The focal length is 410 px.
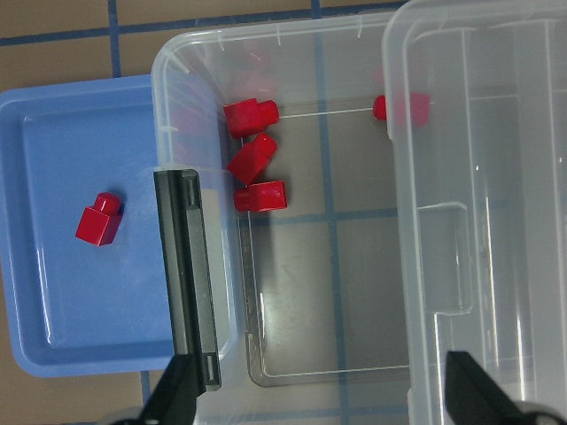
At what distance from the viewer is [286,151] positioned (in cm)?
47.8

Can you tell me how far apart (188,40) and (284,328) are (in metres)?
0.331

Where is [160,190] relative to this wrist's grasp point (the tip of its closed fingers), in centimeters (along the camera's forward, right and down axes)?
(14.4, -10.6, -7.4)

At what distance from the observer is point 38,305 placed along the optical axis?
19.32 inches

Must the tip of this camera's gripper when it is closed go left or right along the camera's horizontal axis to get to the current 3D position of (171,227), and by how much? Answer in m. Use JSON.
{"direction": "left", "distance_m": 0.098}

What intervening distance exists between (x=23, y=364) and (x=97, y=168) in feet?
0.789

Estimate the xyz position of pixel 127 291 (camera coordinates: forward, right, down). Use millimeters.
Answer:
(493, -193, 96)

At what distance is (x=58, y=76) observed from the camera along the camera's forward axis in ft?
1.590

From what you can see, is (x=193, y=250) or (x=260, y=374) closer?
(x=193, y=250)

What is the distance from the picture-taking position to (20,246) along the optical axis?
18.67 inches

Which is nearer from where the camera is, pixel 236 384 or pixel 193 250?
pixel 193 250

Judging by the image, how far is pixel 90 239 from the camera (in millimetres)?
460

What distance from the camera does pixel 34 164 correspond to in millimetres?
489

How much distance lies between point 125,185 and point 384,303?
336 mm

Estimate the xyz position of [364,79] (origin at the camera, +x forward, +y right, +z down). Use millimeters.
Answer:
(420, 79, -136)

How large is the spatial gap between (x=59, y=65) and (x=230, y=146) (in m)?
0.228

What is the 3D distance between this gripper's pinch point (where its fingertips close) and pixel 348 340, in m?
0.344

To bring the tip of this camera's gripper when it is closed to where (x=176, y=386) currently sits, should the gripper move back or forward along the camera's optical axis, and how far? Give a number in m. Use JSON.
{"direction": "back", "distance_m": 0.037}

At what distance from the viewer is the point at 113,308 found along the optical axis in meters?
0.494

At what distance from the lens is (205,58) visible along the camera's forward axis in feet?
1.089

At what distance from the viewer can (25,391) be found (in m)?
0.504

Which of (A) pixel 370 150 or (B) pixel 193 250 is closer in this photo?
(B) pixel 193 250

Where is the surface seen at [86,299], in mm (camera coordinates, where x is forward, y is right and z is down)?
(495, -243, 106)

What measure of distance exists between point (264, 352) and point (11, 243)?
0.316 m

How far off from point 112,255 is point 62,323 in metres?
0.106
